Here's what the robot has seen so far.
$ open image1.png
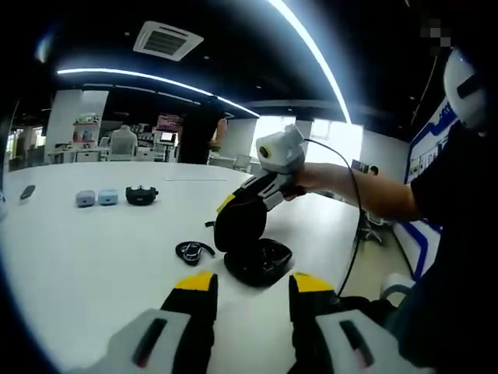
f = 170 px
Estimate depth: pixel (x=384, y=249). 1.95 m
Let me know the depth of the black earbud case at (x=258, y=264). 0.17 m
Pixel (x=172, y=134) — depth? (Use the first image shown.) 2.86 m
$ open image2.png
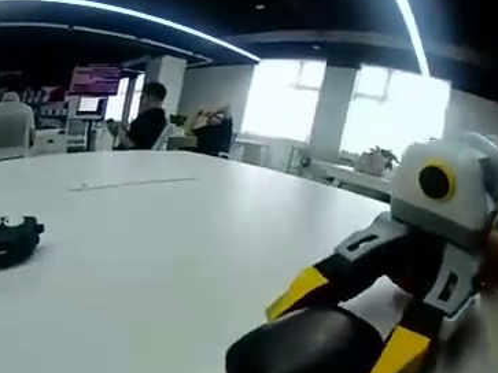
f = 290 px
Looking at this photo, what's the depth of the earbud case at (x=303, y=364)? 0.11 m
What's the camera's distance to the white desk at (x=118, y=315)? 0.15 m
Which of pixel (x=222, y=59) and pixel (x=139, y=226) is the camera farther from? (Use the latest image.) Pixel (x=222, y=59)
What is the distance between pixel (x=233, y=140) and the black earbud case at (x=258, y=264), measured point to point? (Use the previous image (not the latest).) 6.54 m
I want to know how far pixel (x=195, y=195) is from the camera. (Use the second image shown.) 0.49 m
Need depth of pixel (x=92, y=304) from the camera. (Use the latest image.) 0.16 m
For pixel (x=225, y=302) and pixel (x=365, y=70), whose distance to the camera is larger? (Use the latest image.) Pixel (x=365, y=70)
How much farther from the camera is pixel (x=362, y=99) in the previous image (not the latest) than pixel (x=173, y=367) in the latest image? 2.41 m
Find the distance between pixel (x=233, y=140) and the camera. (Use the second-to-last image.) 6.24 m
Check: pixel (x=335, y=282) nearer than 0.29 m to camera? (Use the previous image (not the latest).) Yes
